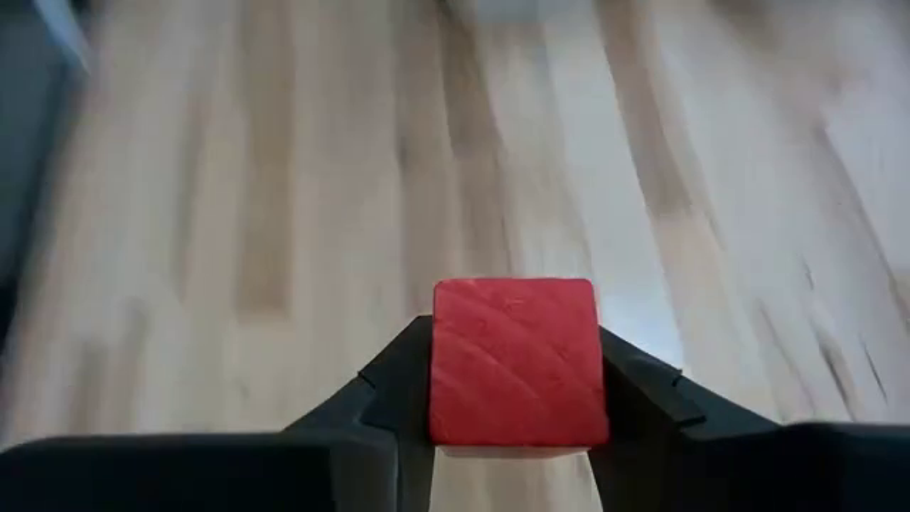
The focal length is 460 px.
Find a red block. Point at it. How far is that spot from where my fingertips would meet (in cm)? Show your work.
Where the fingertips would meet: at (505, 338), depth ≈ 10.9 cm
Red block: at (516, 370), depth ≈ 8.1 cm
Forward = object depth − fingertip depth = 8.1 − 10.9 = -2.8 cm
Right of the fingertips ≈ -0.1 cm
Down from the fingertips ≈ 0.1 cm
Distance = √(forward² + right² + down²) = √((-2.8)² + (-0.1)² + 0.1²) = 2.8 cm
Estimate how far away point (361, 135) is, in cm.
37.9
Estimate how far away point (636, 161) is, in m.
0.332
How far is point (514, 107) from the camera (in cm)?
36.5
